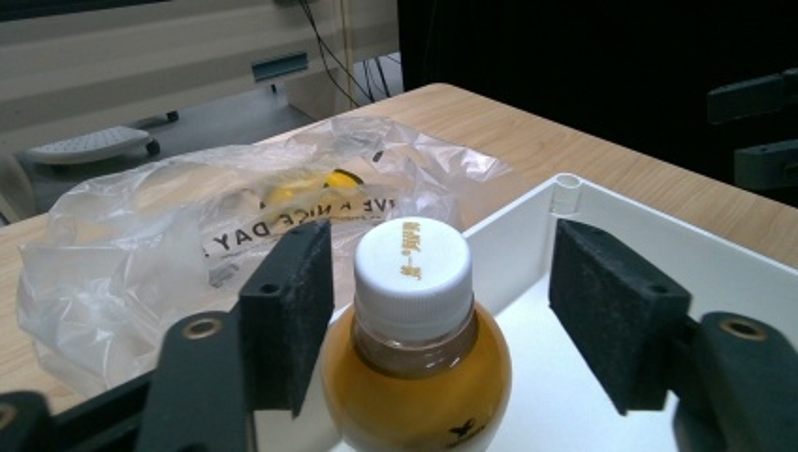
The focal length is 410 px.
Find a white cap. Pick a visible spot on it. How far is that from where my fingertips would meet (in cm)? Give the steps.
Where the fingertips would meet: pixel (434, 253), depth ≈ 11.4 cm
White cap: pixel (414, 289), depth ≈ 9.2 cm
Forward = object depth − fingertip depth = 9.2 − 11.4 = -2.2 cm
Right of the fingertips ≈ -0.6 cm
Down from the fingertips ≈ 0.7 cm
Straight-line distance = √(forward² + right² + down²) = √((-2.2)² + (-0.6)² + 0.7²) = 2.4 cm
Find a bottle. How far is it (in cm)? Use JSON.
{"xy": [416, 375], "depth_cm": 10.7}
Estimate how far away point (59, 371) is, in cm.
18.5
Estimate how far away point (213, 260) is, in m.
0.32
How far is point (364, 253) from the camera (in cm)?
8.4
